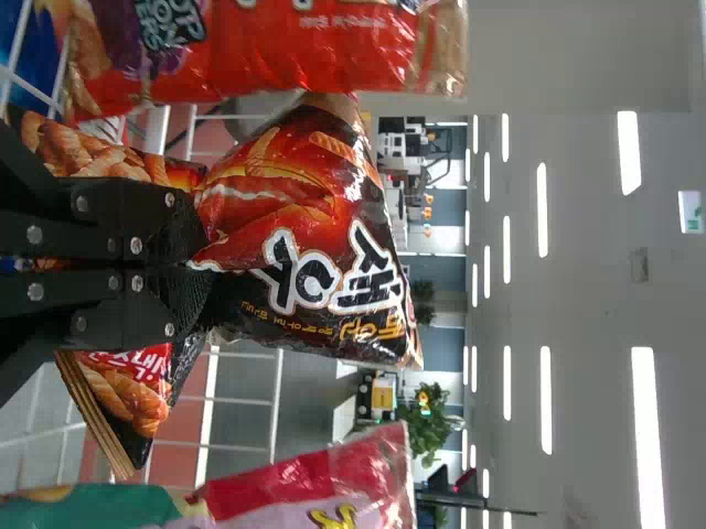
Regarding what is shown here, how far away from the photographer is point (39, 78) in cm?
21.6

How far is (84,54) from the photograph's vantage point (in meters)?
0.217

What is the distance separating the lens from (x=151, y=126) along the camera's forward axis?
0.280 m

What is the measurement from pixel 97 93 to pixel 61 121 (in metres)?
0.025

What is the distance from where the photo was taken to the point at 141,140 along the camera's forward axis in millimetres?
278

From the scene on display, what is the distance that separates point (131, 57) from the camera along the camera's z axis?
0.214m

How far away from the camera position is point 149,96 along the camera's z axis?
22.5cm

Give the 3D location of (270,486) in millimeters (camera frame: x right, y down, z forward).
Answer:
(-41, 107, 204)

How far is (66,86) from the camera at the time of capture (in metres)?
0.222

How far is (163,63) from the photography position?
0.212 meters

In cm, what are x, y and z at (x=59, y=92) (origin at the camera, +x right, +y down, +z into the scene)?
(-15.4, -8.8, 22.2)

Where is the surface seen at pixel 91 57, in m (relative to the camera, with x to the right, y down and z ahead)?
(-0.135, -0.103, 0.217)

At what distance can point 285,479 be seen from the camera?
208mm
